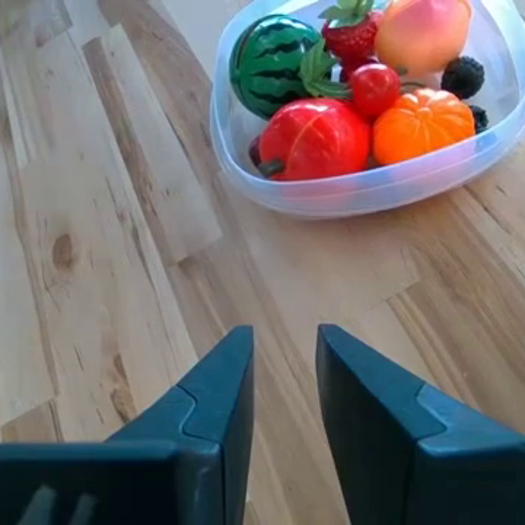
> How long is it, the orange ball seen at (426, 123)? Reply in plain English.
I make the orange ball seen at (426, 123) about 5.2 centimeters.
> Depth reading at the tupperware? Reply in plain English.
Approximately 25.0 centimeters.
